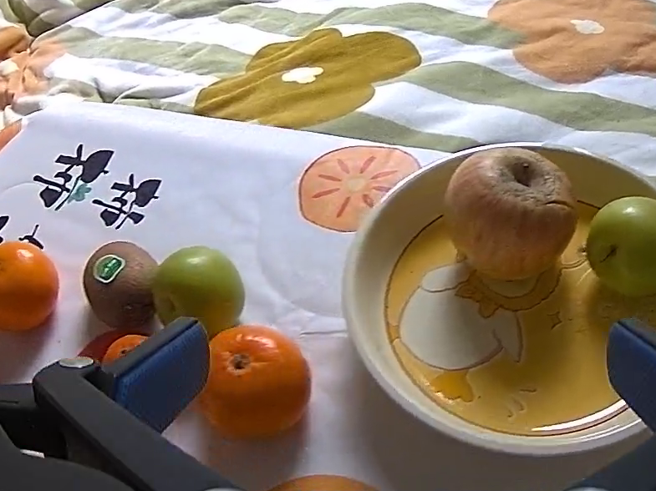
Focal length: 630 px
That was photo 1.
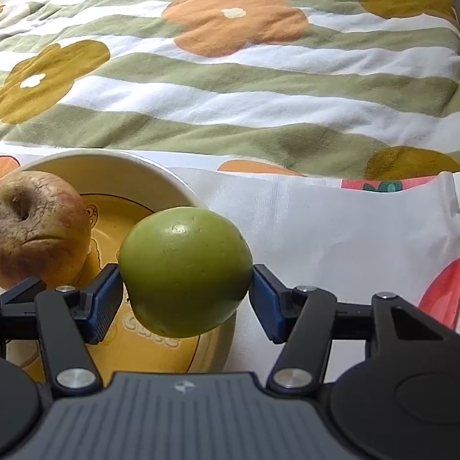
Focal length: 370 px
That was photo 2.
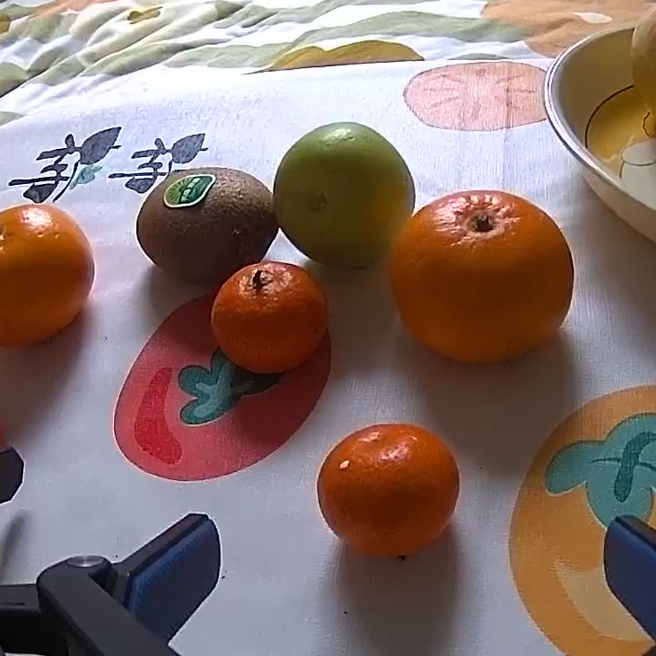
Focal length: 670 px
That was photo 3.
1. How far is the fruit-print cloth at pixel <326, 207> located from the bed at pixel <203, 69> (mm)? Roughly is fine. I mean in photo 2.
428 mm
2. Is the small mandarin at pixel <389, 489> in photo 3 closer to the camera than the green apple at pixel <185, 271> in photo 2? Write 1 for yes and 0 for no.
0
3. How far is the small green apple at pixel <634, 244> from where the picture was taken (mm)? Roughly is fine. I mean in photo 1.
306 mm
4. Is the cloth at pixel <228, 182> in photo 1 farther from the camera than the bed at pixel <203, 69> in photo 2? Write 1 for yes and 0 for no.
0
